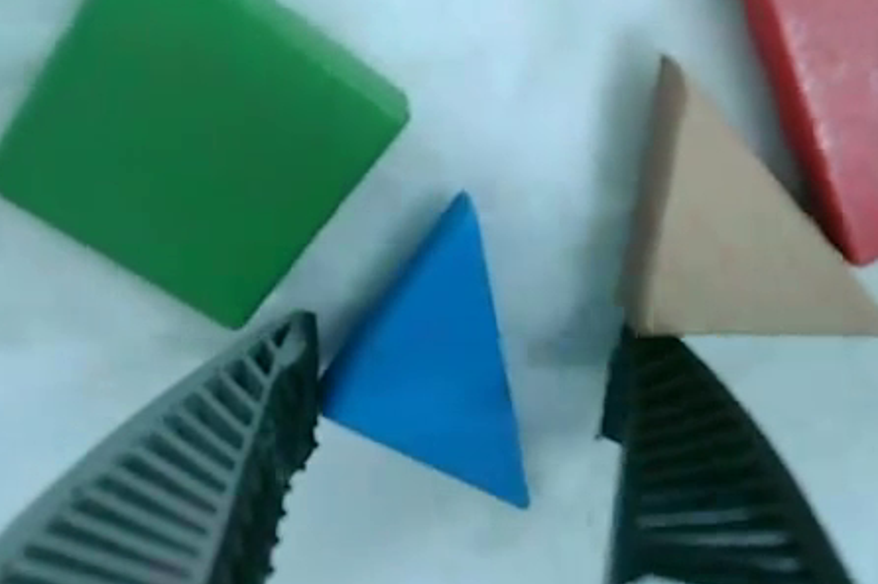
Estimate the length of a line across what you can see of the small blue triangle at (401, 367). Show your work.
Actual size ≈ 2.4 cm
Edge pixels: (323, 383), (501, 348)
Apparent size = √((501 − 323)² + (383 − 348)²) = 181 px
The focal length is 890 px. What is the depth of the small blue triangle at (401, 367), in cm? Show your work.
Distance from the camera = focal length × actual size ÷ apparent size = 890 × 2.4 ÷ 181 = 11.8 cm
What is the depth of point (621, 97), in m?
0.11
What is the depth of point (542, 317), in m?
0.13
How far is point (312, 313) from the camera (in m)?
0.12
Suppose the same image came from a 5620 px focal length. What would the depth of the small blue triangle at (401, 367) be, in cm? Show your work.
Distance from the camera = focal length × actual size ÷ apparent size = 5620 × 2.4 ÷ 181 = 74.5 cm
